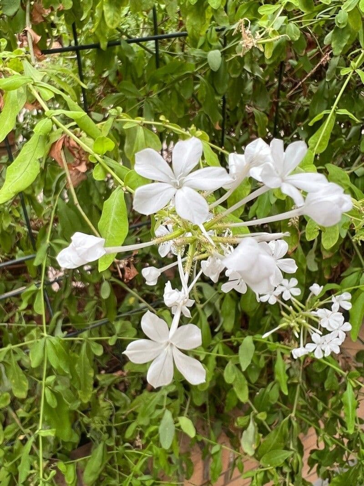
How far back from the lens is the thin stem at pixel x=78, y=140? approximately 191 mm
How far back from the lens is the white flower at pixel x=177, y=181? approximately 161 mm
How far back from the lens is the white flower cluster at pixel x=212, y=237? approximately 176 mm
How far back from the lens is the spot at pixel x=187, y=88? approximately 285 mm
